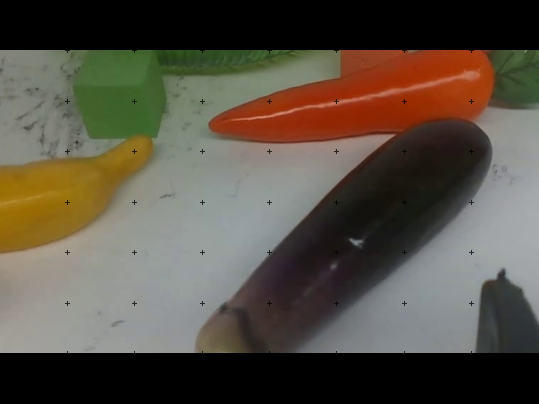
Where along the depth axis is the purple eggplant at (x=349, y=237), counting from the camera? 9.4 inches
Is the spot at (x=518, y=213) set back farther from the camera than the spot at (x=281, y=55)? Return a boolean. false
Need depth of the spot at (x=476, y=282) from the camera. 10.3 inches
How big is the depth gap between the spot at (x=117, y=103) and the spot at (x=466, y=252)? 2.1 inches
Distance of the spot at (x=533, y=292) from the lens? 10.1 inches
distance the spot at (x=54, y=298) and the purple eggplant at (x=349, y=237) 5.0 inches
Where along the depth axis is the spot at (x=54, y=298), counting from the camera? 10.8 inches
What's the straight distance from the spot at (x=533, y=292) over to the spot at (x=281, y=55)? 7.7 inches
